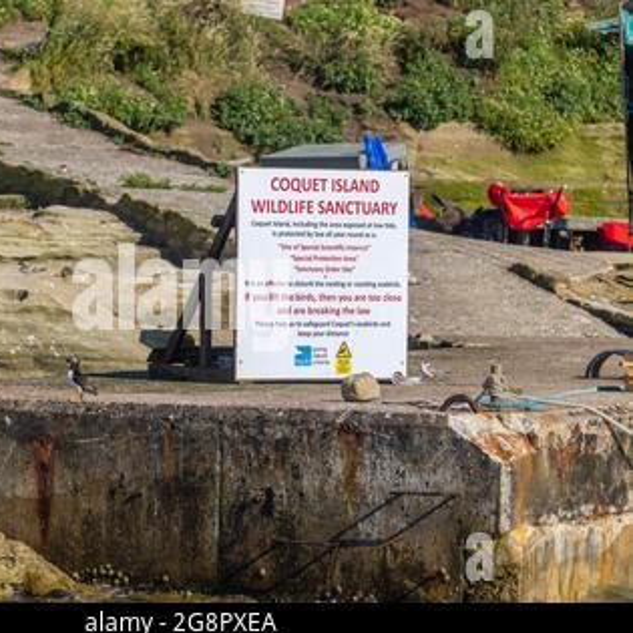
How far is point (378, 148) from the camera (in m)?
20.141
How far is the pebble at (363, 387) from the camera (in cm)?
1211.7
